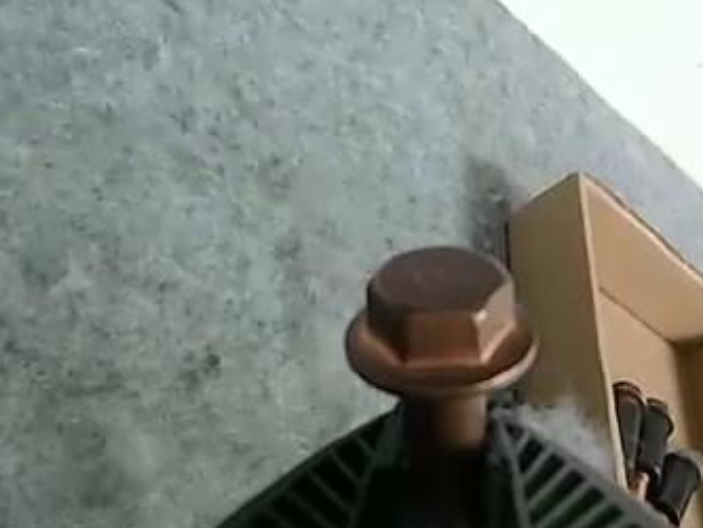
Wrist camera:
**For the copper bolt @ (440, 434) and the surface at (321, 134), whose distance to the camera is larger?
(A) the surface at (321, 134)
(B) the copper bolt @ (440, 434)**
A

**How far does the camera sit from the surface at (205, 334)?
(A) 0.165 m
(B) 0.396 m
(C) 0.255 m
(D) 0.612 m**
C

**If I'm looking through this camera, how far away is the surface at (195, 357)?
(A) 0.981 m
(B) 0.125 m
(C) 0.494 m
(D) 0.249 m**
D

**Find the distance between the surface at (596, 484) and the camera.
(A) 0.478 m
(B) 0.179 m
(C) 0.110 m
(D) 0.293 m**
C

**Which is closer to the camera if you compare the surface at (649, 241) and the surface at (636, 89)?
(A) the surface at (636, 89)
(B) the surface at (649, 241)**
B

